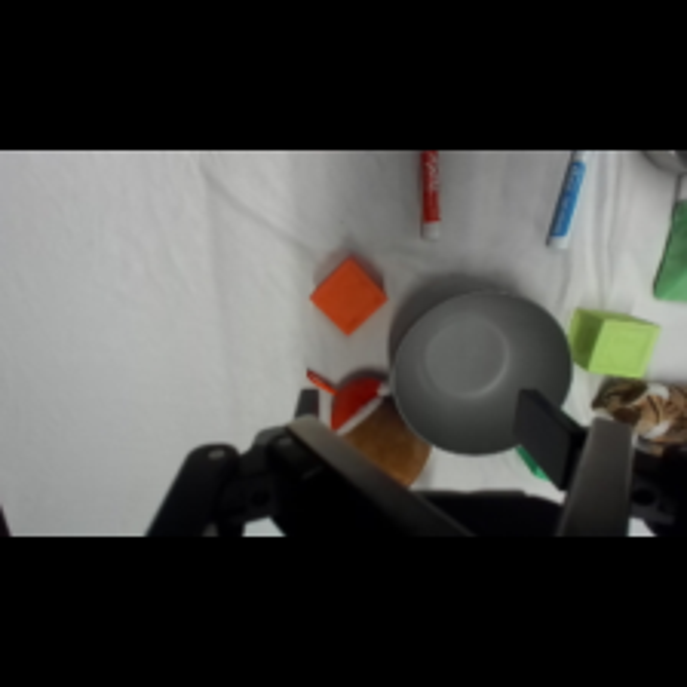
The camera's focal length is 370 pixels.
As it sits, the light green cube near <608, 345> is 1.8in tall.
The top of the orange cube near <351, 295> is 1.8in above the work surface.
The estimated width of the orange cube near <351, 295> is 2.3in.
